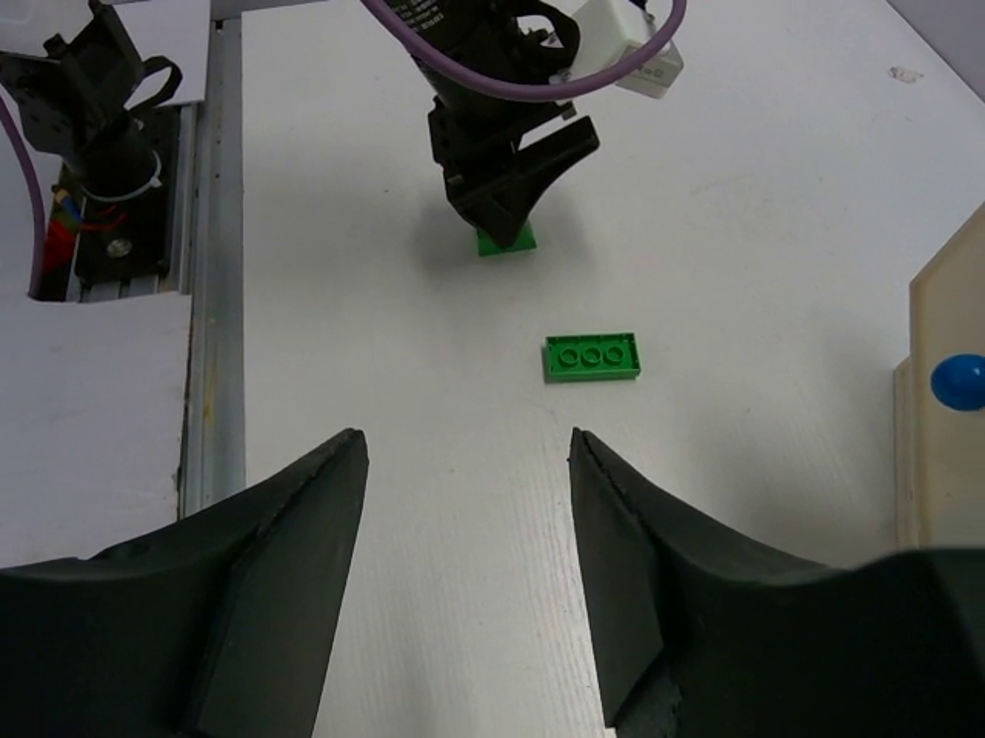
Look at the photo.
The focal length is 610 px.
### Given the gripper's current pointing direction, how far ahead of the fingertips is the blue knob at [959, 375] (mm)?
43 millimetres

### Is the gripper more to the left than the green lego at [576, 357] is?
Yes

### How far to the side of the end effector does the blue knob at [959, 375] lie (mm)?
Right: 159 millimetres

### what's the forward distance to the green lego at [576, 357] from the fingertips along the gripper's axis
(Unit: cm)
20.0 centimetres

